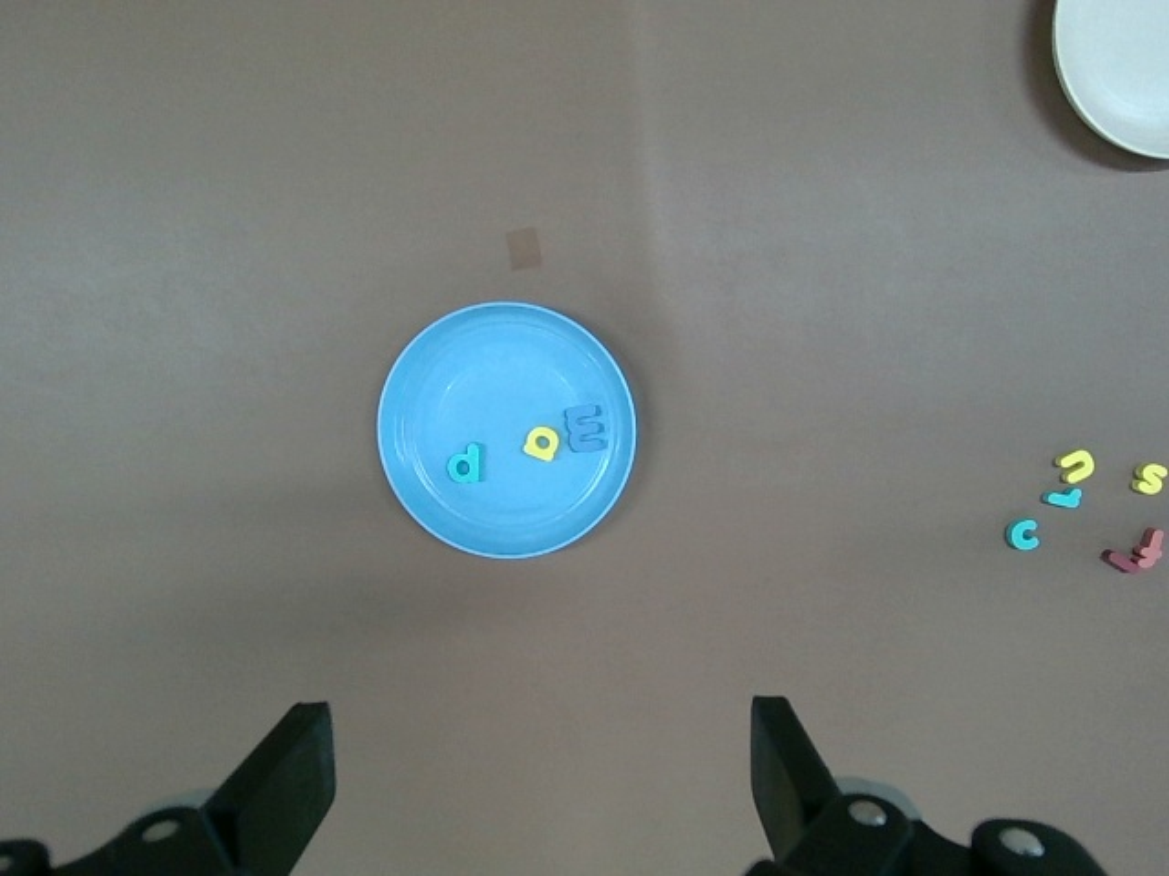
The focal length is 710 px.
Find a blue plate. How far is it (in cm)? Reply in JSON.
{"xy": [505, 411], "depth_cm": 56.0}
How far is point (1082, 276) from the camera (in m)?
0.550
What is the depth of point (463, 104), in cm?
53.2
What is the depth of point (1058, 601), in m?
0.583
